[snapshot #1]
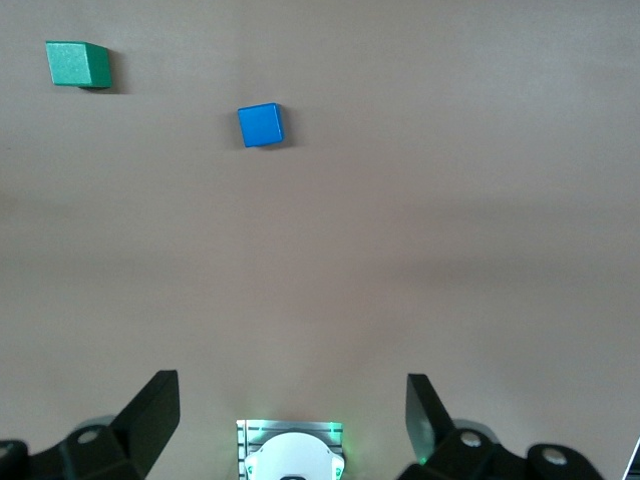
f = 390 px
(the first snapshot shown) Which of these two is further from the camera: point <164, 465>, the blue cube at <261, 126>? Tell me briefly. Point <164, 465> is the farther one.
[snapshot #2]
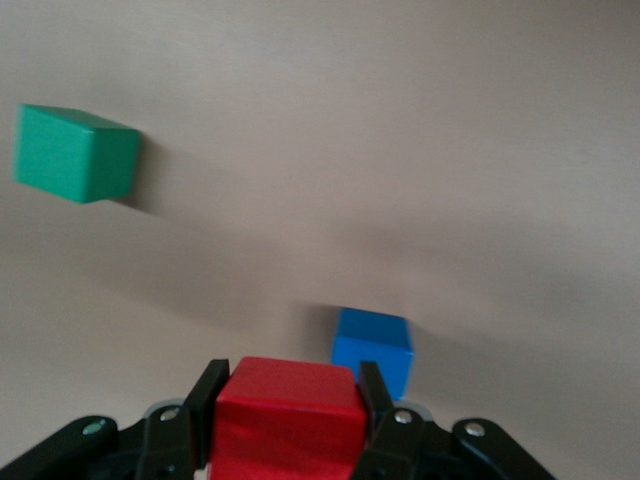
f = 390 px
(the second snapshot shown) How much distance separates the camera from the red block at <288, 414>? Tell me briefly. I'd estimate 0.130m.
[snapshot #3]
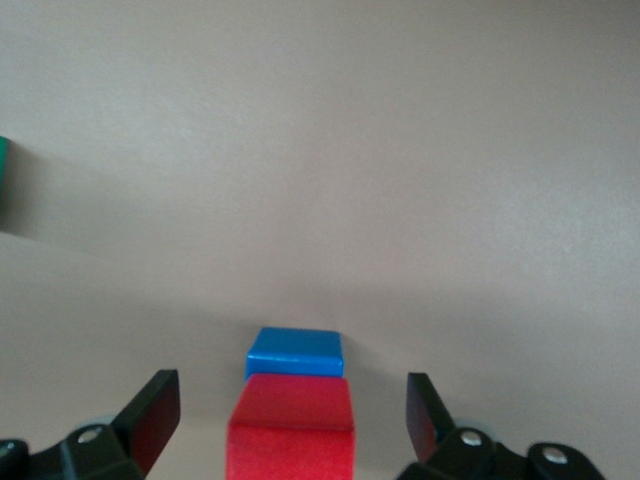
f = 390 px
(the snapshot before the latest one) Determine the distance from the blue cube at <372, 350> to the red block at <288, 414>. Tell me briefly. 0.120m
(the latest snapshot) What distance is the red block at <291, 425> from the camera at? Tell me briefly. Depth: 0.139m.
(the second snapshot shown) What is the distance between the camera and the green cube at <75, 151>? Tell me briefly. The camera is 0.233m from the green cube at <75, 151>.
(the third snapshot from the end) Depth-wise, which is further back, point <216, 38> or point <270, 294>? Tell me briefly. point <270, 294>
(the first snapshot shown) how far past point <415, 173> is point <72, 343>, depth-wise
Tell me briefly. It's 0.086m farther away.
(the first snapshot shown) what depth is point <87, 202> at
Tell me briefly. Looks like 0.579m.
